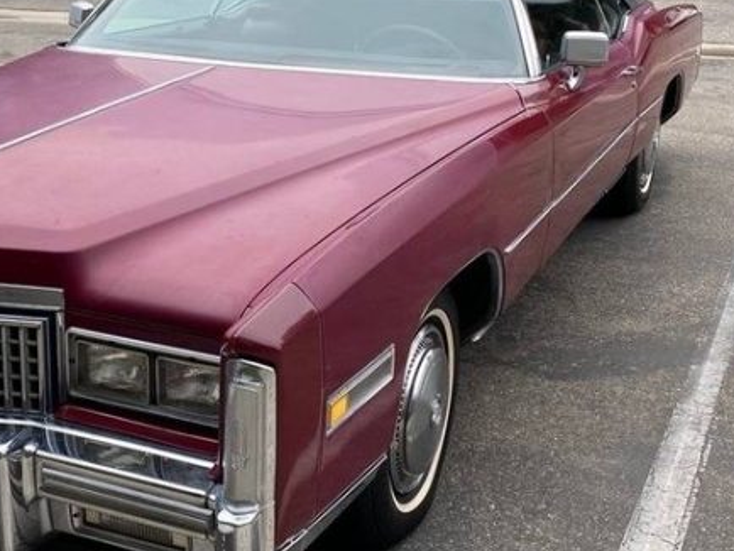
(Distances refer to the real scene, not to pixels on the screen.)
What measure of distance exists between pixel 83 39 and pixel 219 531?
2693 mm

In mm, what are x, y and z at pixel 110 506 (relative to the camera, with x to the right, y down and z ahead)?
(-523, 470, 2528)

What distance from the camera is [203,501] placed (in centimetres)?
248

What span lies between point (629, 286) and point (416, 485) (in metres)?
2.30

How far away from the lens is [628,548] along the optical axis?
3464mm

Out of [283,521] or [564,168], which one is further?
[564,168]

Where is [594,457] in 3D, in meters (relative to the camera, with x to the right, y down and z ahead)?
(0.69, 0.55, 3.96)

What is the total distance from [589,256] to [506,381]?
1.47 meters

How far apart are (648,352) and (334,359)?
2.38 m

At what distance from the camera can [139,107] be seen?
3.72 m

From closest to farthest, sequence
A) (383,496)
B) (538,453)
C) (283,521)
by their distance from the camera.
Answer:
(283,521) < (383,496) < (538,453)

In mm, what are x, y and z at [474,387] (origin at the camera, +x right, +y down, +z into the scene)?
(367, 386, 4401)

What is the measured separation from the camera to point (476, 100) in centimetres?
393

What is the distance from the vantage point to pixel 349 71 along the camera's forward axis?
13.7 feet

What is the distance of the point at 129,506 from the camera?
251cm

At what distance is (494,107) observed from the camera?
12.8 ft

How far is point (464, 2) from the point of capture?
173 inches

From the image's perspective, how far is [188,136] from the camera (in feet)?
11.3

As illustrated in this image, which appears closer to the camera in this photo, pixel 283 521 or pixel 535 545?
pixel 283 521

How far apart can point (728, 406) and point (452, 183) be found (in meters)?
1.56

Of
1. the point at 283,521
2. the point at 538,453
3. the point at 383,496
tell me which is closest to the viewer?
the point at 283,521

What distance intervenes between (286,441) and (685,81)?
16.0ft

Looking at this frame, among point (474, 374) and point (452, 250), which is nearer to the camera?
point (452, 250)
